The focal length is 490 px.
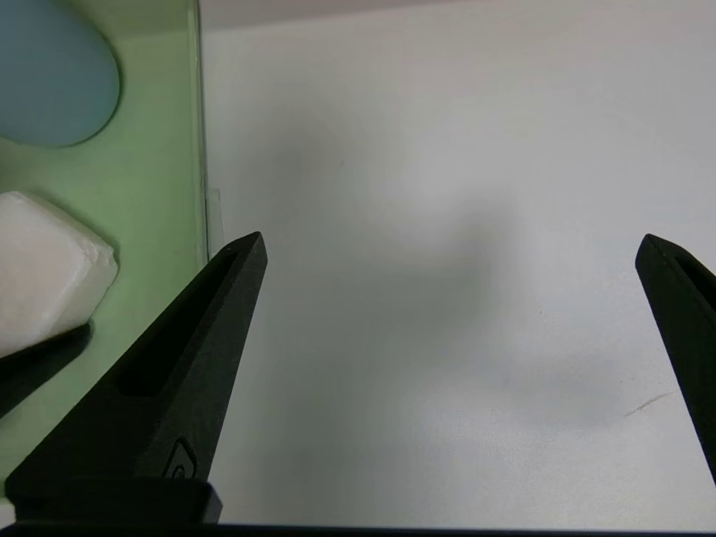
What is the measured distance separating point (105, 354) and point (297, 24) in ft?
0.632

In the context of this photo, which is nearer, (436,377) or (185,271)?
(436,377)

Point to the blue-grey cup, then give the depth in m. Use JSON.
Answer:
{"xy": [16, 74], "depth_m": 0.203}

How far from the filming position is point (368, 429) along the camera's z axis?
0.226 m

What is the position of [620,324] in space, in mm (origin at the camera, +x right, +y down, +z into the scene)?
(122, 26, 213)

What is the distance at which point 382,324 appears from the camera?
23.0 centimetres

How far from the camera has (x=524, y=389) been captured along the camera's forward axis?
0.216m

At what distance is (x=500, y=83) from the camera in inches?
9.29

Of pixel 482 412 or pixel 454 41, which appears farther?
pixel 454 41

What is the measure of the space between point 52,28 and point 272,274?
13.3cm

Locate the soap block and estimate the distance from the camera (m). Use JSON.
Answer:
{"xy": [8, 275], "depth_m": 0.229}

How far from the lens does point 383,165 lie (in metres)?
0.240

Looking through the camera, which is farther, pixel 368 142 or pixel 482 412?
pixel 368 142

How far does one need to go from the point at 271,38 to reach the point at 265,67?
16 millimetres

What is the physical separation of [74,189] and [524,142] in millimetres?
228

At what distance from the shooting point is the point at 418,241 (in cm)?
23.3

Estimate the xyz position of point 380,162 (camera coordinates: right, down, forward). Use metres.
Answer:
(0.012, -0.052, 0.240)

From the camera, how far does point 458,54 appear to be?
0.241m

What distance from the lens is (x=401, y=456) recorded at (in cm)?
22.2
